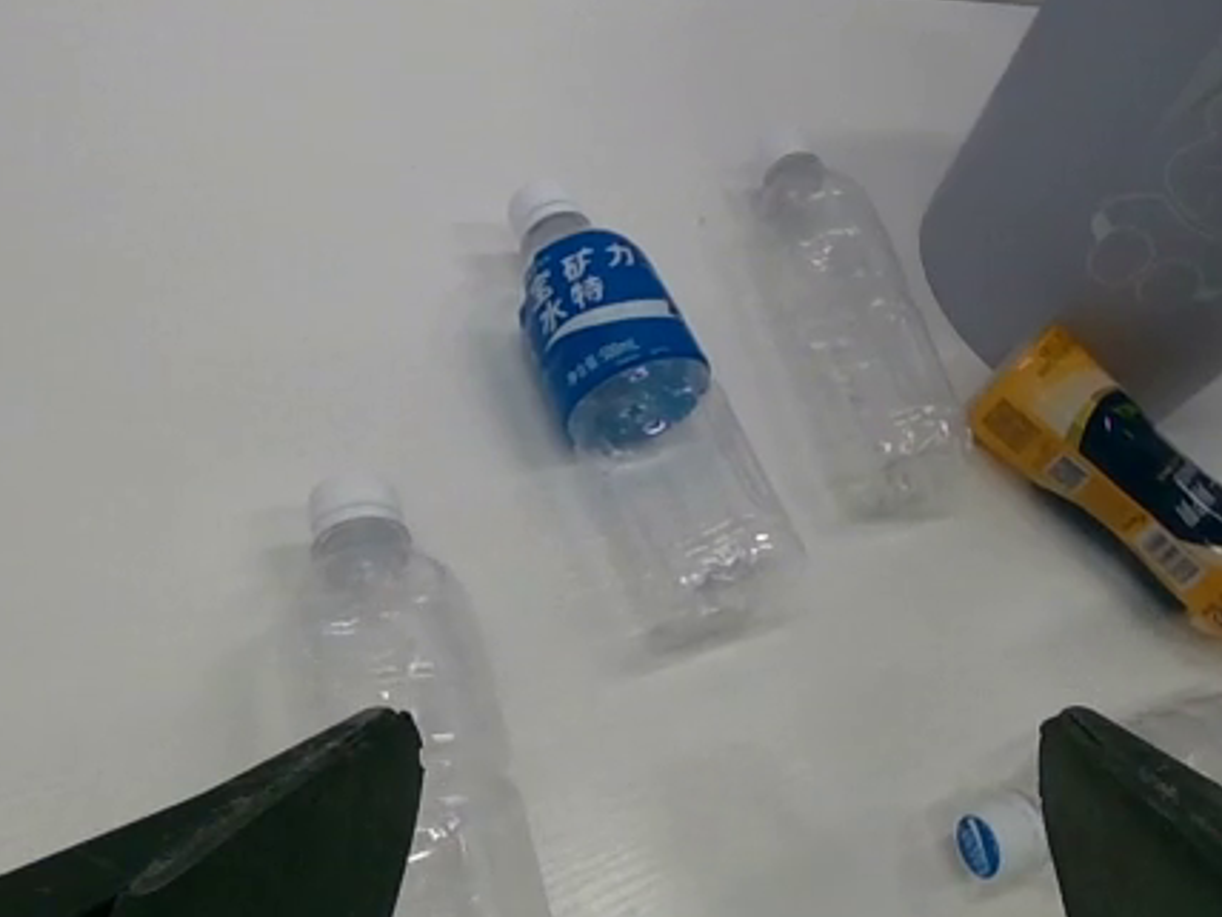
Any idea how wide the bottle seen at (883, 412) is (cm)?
Around 6.4 cm, I'd say.
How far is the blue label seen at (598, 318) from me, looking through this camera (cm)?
About 43.2 cm.
